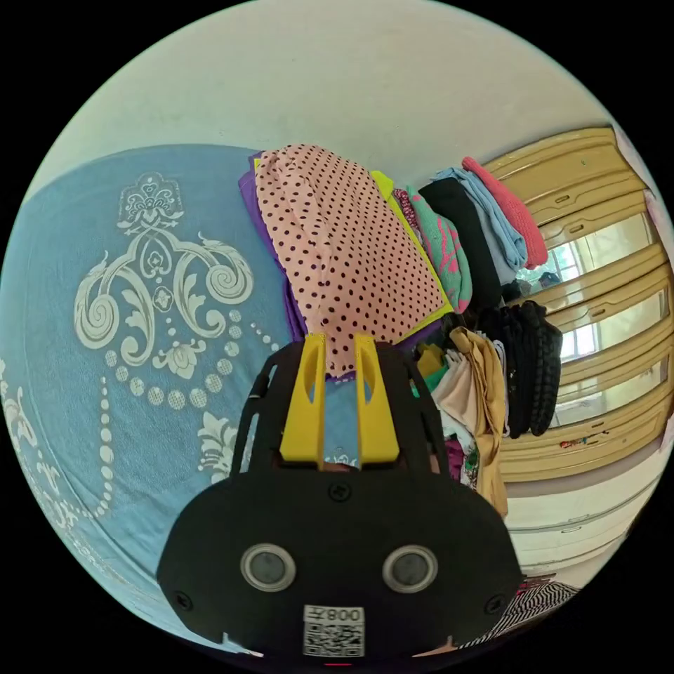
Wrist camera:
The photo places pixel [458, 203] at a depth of 452 mm.
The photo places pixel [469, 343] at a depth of 421 mm.
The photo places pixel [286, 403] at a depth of 79 mm.
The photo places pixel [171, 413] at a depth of 172 mm.
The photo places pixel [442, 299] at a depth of 410 mm.
